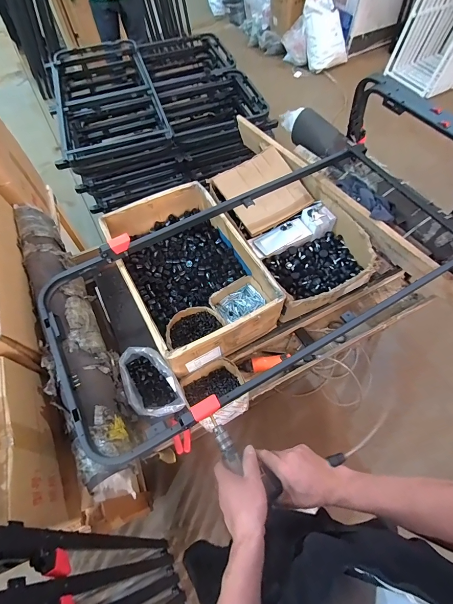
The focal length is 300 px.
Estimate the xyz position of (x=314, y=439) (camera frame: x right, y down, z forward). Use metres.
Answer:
(0.397, 0.620, 1.356)

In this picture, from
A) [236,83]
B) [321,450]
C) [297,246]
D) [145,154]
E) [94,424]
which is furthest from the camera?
[236,83]

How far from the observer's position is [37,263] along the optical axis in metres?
0.819

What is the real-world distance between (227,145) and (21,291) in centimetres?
114.7

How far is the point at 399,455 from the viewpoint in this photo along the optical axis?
5.617 feet

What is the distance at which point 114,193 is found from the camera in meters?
1.554

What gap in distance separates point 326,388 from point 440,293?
0.713m

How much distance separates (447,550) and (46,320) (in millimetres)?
841

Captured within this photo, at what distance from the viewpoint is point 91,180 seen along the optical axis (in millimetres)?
1462

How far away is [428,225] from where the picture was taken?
856mm

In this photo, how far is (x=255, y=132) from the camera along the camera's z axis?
112.1cm

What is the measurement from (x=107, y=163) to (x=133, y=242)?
0.714 m

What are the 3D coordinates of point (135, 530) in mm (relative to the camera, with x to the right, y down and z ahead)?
(-355, 894, 1178)

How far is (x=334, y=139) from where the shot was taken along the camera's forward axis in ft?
3.455

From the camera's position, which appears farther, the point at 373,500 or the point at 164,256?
the point at 164,256

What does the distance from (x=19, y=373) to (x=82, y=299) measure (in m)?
0.221

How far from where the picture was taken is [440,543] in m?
0.421

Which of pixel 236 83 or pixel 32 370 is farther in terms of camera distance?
pixel 236 83

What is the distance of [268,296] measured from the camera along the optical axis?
2.859 ft

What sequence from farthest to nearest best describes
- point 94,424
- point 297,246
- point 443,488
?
point 297,246, point 94,424, point 443,488

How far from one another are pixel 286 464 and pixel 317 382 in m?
1.014

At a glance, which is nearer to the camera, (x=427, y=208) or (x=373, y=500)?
(x=373, y=500)

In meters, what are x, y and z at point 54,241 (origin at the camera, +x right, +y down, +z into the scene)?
(-0.507, -0.179, 0.889)
